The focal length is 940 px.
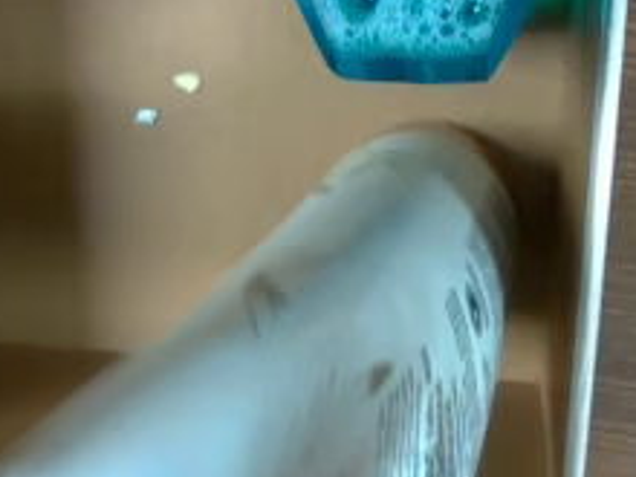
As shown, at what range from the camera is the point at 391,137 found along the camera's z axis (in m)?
0.232

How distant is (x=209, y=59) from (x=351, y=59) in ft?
0.476

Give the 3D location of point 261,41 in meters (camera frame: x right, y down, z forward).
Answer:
(-0.014, -0.052, 0.250)

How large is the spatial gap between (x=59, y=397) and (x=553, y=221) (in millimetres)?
140

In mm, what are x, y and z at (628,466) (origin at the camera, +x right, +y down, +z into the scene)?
(90, 66, 263)

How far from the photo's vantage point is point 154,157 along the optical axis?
10.44 inches

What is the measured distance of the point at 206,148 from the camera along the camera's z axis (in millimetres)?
261

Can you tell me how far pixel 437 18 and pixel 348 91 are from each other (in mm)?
141

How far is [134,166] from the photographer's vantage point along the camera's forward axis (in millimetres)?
267

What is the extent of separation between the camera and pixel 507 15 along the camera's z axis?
10.9 centimetres

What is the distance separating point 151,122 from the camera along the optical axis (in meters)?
0.261

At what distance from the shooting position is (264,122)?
25.6cm

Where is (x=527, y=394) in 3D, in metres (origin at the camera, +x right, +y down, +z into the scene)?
(0.056, 0.041, 0.245)

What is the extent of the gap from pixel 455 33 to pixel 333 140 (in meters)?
0.144

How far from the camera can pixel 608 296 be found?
250 millimetres

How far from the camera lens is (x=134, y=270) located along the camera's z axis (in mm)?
276
